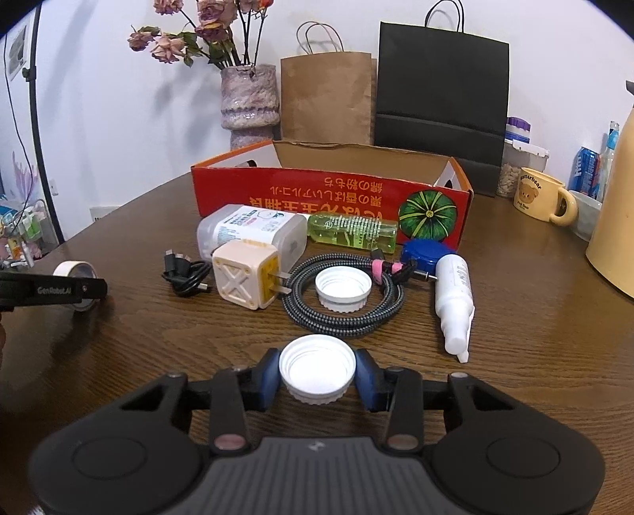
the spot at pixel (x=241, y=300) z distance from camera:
21 cm
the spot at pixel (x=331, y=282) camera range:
22 cm
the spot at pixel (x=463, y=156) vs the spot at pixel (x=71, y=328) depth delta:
28 cm
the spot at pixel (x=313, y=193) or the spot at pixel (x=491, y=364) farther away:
the spot at pixel (x=313, y=193)
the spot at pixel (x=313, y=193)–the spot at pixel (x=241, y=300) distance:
15 cm
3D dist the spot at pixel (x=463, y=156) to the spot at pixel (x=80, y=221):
155 cm
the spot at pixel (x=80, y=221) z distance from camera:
106 cm
